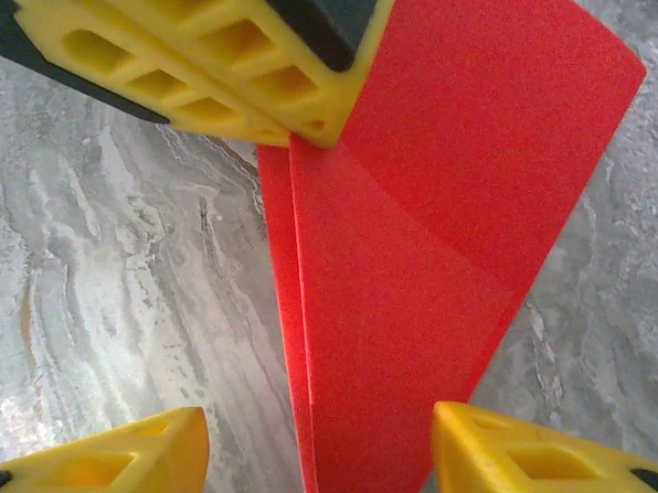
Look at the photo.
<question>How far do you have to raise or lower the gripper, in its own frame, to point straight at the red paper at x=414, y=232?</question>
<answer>Move 3.2 cm up.</answer>
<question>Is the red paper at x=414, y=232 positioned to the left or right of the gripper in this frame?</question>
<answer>Right.</answer>
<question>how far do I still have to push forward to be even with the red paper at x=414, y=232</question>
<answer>It's 3.5 cm.</answer>
